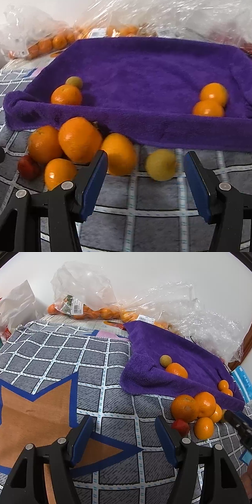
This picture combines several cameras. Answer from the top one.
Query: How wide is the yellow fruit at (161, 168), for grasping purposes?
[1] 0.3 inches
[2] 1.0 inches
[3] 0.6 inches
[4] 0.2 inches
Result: 2
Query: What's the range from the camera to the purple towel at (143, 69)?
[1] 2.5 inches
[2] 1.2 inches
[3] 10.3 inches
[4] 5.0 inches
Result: 3
